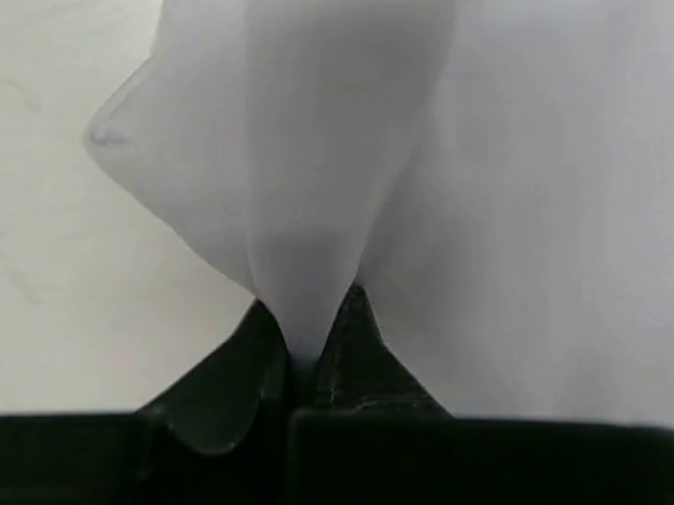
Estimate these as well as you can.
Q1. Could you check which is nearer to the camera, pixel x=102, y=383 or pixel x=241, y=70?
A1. pixel x=241, y=70

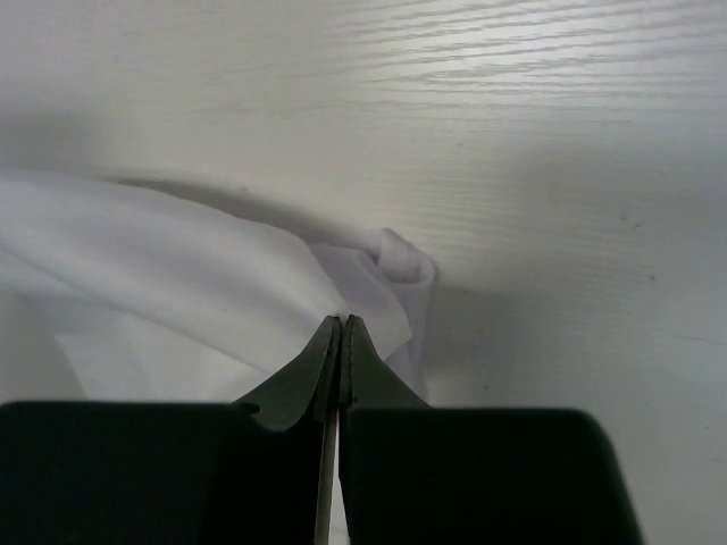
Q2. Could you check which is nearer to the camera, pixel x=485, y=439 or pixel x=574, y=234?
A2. pixel x=485, y=439

